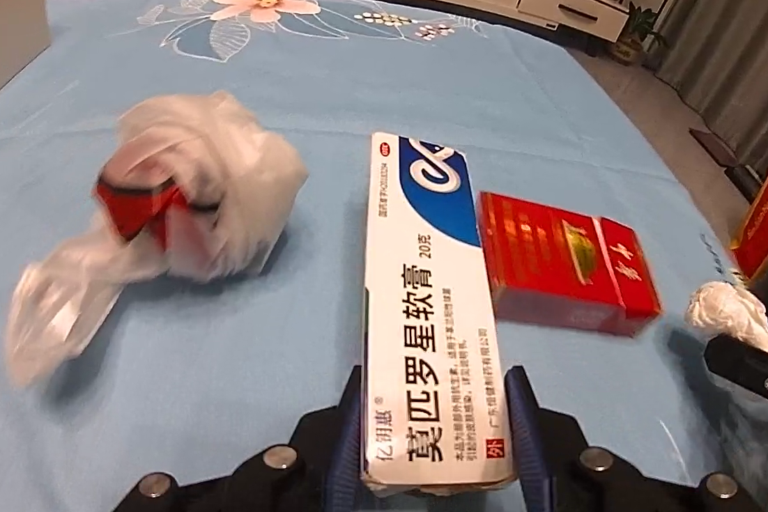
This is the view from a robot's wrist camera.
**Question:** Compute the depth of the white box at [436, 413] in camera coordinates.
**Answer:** 103 mm

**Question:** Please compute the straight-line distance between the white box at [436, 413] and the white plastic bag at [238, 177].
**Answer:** 94 mm

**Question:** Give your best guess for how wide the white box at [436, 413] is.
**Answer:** 37 mm

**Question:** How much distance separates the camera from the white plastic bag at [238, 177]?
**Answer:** 125 mm

